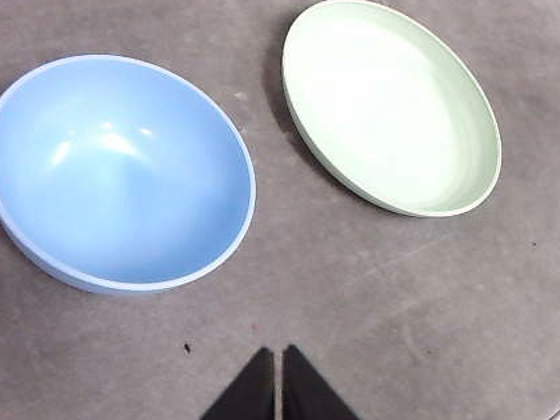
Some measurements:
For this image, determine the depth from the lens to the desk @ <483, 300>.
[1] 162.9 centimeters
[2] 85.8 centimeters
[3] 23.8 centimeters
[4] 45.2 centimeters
4
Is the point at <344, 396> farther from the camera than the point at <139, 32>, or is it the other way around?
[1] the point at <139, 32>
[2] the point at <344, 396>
1
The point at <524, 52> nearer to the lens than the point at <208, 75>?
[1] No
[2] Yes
1
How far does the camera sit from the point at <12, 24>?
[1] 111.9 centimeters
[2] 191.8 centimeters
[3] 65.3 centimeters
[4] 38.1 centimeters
4
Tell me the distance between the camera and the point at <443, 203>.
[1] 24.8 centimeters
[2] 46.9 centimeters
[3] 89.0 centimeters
2
